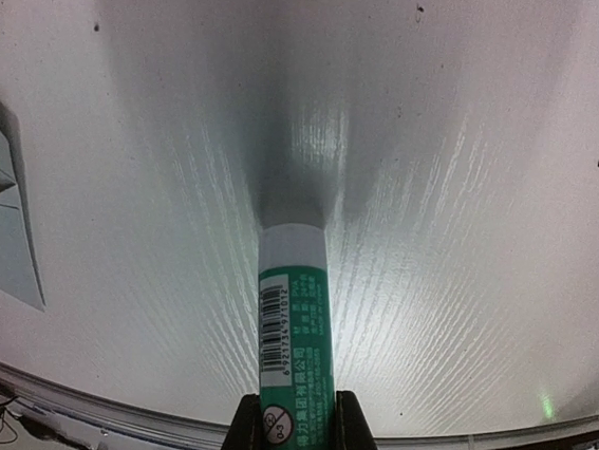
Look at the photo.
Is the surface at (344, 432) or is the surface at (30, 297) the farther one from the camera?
surface at (30, 297)
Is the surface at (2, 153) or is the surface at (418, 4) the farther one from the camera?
surface at (2, 153)
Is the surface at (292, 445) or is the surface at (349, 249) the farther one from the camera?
surface at (349, 249)
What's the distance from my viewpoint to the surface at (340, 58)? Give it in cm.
7.2
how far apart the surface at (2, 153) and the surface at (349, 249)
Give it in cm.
12.3
